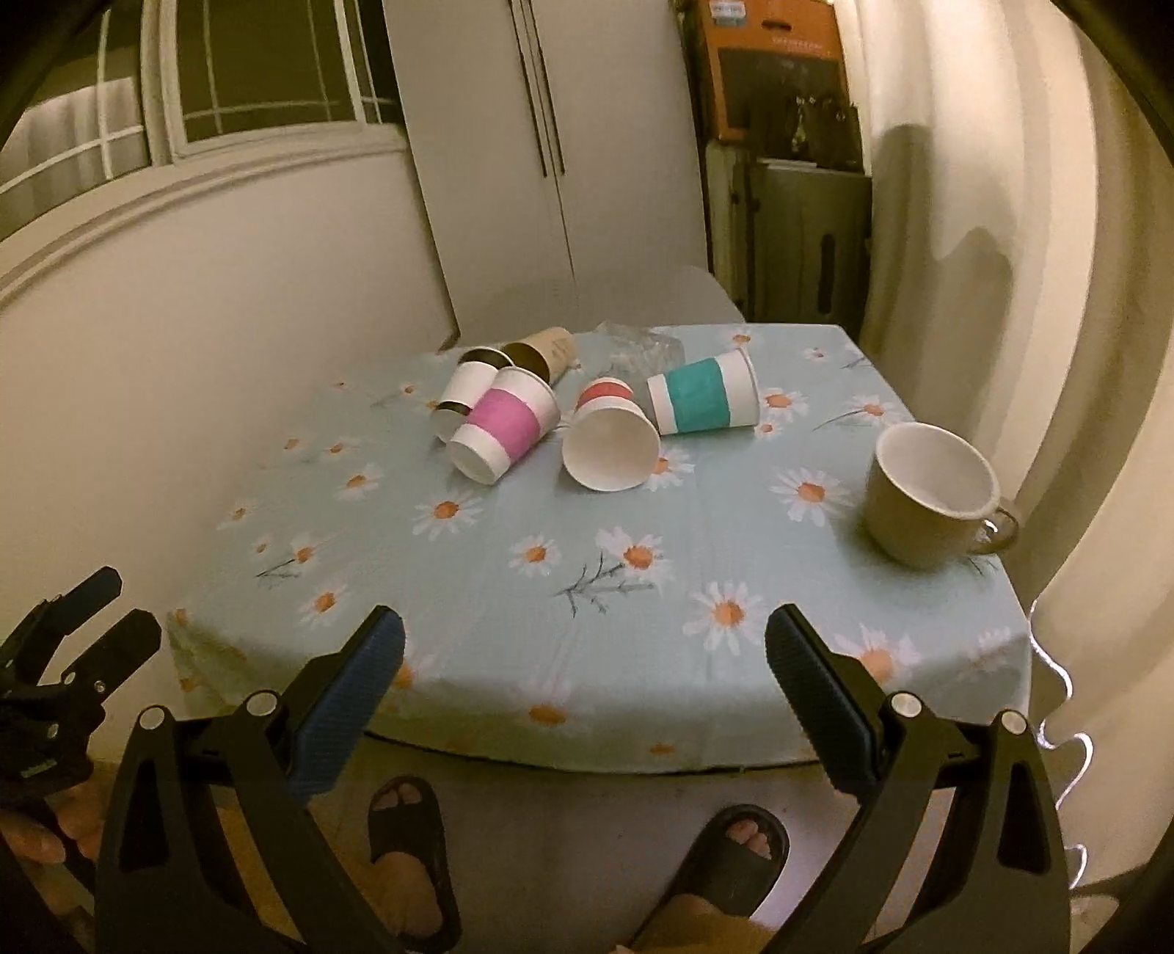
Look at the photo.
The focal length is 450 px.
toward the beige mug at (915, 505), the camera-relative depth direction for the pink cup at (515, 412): closer
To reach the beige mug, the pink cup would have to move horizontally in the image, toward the right.
